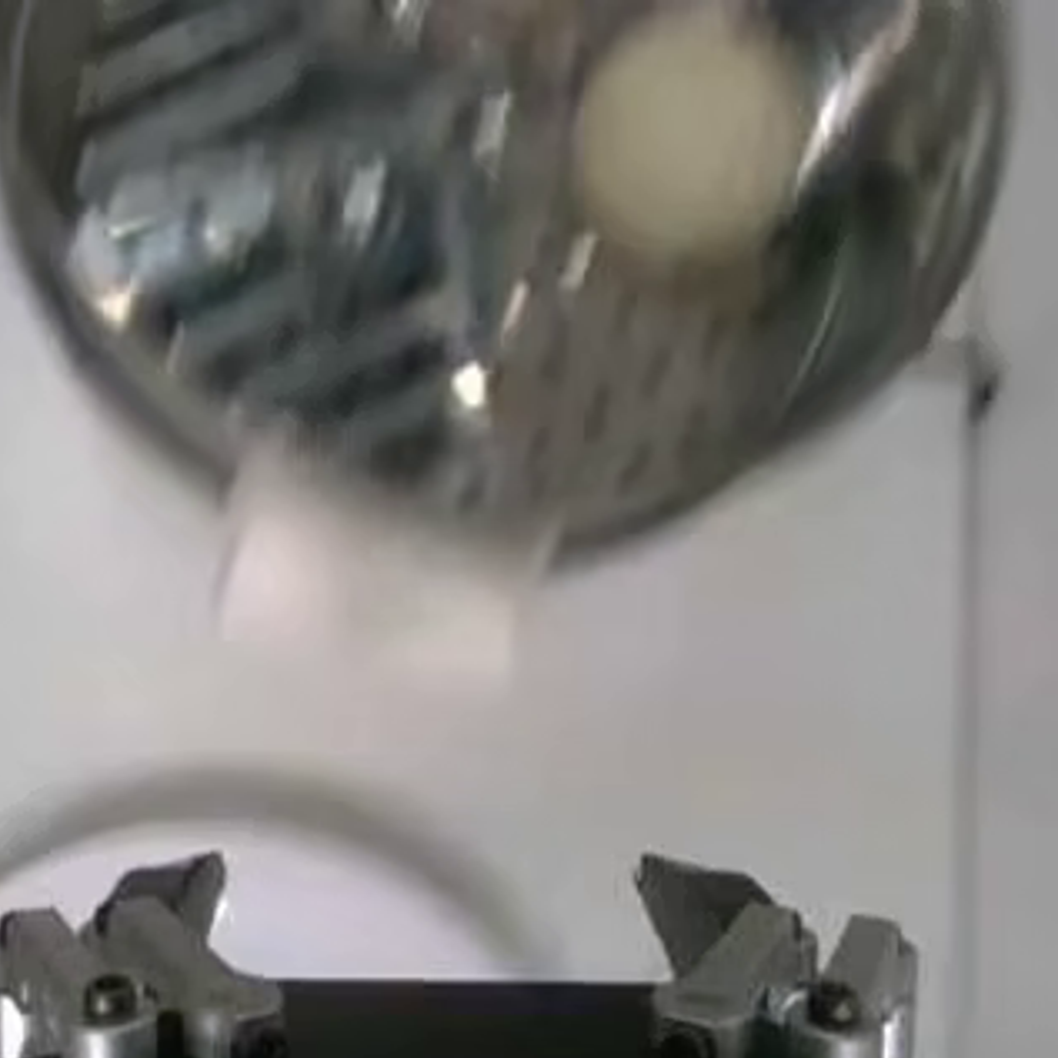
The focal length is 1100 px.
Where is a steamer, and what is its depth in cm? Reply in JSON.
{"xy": [308, 305], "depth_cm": 34.6}
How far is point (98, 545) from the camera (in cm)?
46.5
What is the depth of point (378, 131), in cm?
35.4
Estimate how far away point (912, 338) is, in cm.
29.1
